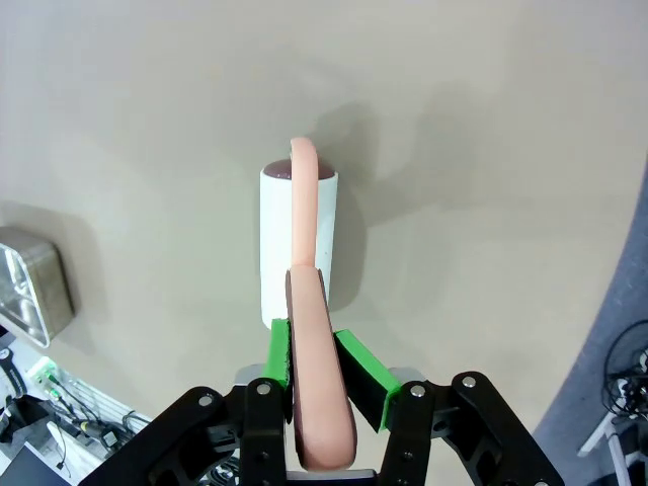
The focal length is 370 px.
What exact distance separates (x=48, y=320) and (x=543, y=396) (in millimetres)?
499

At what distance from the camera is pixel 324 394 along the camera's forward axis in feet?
0.358

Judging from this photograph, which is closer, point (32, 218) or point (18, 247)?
point (18, 247)

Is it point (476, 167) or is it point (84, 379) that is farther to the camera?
point (84, 379)

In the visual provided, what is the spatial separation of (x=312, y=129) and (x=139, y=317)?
0.259m

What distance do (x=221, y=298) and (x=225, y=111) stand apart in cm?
14.9

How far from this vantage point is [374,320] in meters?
0.264

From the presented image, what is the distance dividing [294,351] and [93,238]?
299 mm

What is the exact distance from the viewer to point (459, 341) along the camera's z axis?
9.92 inches

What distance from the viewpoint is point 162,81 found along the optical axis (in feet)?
0.788

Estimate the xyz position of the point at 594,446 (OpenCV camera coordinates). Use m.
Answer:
(1.386, 1.015, 1.325)

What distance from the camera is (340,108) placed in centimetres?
21.6

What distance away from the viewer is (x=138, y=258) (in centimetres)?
30.9

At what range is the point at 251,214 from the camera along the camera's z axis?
0.259m

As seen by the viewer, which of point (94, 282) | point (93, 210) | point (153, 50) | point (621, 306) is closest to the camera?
point (153, 50)

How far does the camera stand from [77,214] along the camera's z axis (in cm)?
31.6

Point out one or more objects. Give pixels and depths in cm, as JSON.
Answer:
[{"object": "lint roller", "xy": [296, 238], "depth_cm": 17.2}]

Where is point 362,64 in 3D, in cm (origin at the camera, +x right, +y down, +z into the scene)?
(2.3, -11.1, 20.2)
